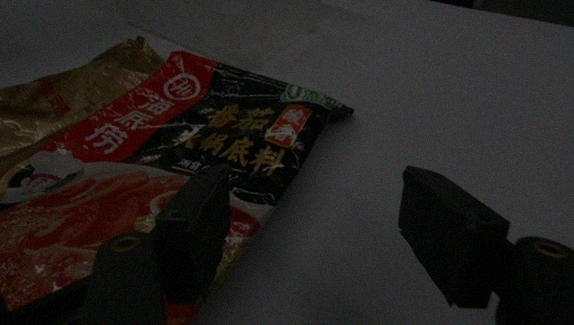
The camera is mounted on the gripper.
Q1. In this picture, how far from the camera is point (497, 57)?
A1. about 269 mm

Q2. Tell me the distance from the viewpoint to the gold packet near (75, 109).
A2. about 203 mm

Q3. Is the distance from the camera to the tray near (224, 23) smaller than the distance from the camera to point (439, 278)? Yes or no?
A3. no

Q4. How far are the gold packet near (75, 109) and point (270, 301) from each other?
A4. about 185 mm

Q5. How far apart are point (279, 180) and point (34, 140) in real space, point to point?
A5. about 165 mm

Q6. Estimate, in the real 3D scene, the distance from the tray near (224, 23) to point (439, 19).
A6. about 240 mm

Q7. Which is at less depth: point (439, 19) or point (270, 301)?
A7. point (270, 301)

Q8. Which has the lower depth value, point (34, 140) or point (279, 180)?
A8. point (279, 180)

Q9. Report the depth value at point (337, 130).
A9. about 214 mm

